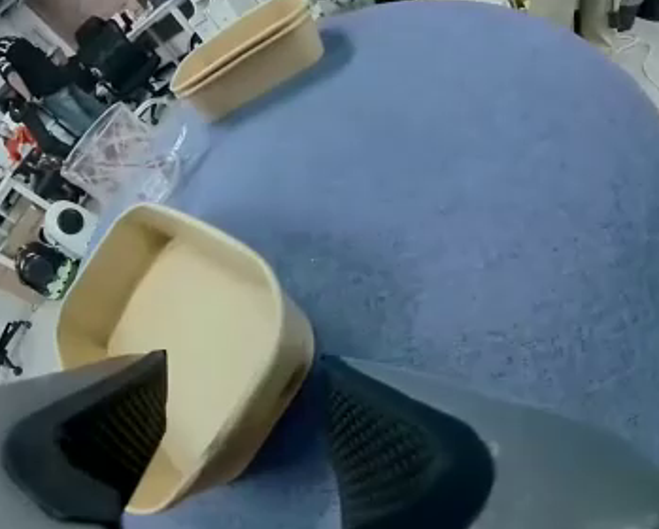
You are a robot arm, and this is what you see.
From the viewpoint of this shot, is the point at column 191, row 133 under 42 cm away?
Yes
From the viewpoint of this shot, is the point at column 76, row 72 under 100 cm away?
No
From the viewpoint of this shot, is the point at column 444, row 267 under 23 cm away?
Yes
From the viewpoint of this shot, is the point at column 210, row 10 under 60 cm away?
No
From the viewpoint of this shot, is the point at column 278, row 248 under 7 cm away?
No
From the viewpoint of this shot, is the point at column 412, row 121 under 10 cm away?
No
